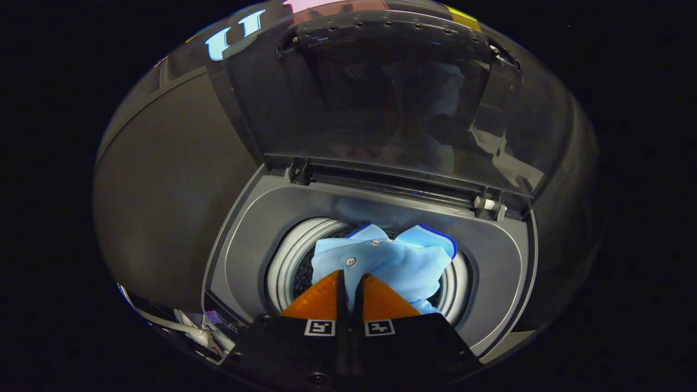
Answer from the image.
Does the camera see the spot at pixel x=278, y=283 at a greater distance than the grey top deck @ x=490, y=272? Yes.
How far is the grey top deck @ x=490, y=272 located from the top-loading washing machine @ x=245, y=239 in mm? 307
Which is nearest the camera out of the spot at pixel x=382, y=224 and the spot at pixel x=468, y=187? spot at pixel x=468, y=187
What is the depth value of the top-loading washing machine @ x=245, y=239 in mm? 189
If I drew a straight line from the spot at pixel x=419, y=162 to the spot at pixel x=417, y=202, how long would it be in mm? 49
